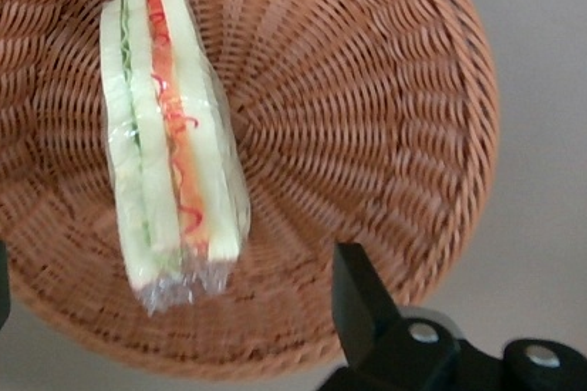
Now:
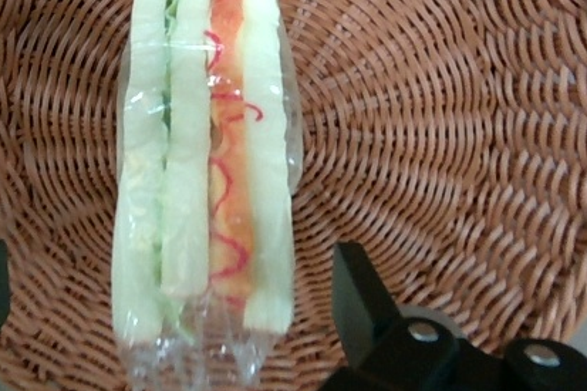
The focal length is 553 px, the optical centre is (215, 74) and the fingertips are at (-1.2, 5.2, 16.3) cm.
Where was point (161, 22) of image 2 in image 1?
[121, 74]
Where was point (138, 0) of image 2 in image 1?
[104, 61]
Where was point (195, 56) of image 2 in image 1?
[147, 93]
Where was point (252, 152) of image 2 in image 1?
[194, 150]
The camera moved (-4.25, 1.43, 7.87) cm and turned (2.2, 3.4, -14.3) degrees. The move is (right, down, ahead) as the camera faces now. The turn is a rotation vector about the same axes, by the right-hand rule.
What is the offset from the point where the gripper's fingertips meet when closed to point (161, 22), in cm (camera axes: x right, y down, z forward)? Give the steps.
Match in image 1: (121, 74)
Lens distortion: small
With the camera's turn undone = (121, 74) rotated by (-2.2, -3.4, 14.3) degrees = (88, 68)
Parallax in x = 88 - 161 = -73 px
Pixels from centre = 88 - 215 = -127 px
Depth = (focal length * move right - pixels from centre * move ahead) / parallax = (553 * (-4.25) - (-127) * 7.87) / (-73) = (-2350.25 - (-999.49)) / (-73) = -1350.76 / (-73) = 18.5 cm
Right of the camera = (x - centre x) * depth / focal length = (161 - 215) * 18.5 / 553 = -1.8 cm
Down from the camera = (y - centre y) * depth / focal length = (22 - 74) * 18.5 / 553 = -1.7 cm
From the fingertips = (right, down, depth) - fingertips = (-1.8, -1.7, 18.5) - (-1.2, 5.2, 16.3) = (-0.6, -6.9, 2.2) cm
Between the fingers? no
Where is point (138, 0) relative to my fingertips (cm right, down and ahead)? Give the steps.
Match in image 1: (104, 61)
Lens distortion: small
With the camera's turn undone = (104, 61) rotated by (-2.2, -3.4, 14.3) degrees = (74, 51)
Parallax in x = 74 - 138 = -64 px
Pixels from centre = 74 - 215 = -141 px
Depth = (focal length * move right - pixels from centre * move ahead) / parallax = (553 * (-4.25) - (-141) * 7.87) / (-64) = (-2350.25 - (-1109.67)) / (-64) = -1240.58 / (-64) = 19.4 cm
Right of the camera = (x - centre x) * depth / focal length = (138 - 215) * 19.4 / 553 = -2.7 cm
Down from the camera = (y - centre y) * depth / focal length = (0 - 74) * 19.4 / 553 = -2.6 cm
From the fingertips = (right, down, depth) - fingertips = (-2.7, -2.6, 19.4) - (-1.2, 5.2, 16.3) = (-1.5, -7.8, 3.1) cm
Between the fingers? no
